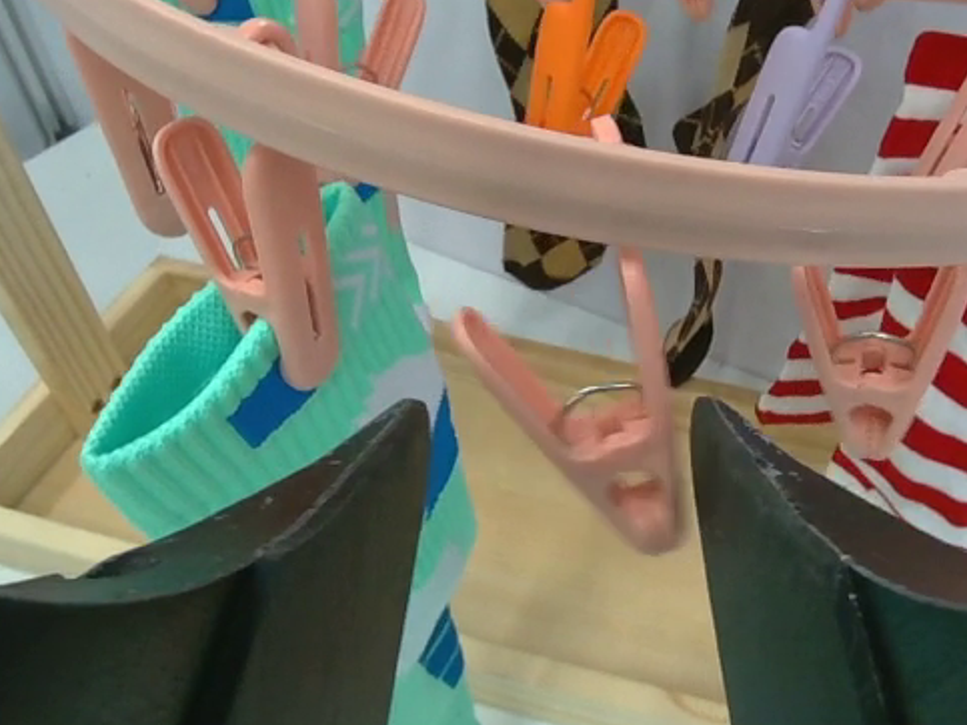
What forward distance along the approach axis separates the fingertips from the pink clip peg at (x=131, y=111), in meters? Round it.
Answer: 0.04
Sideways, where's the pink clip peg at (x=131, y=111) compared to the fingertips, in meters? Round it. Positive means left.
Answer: 0.08
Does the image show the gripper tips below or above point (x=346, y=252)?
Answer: below
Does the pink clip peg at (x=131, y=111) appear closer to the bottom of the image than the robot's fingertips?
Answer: no
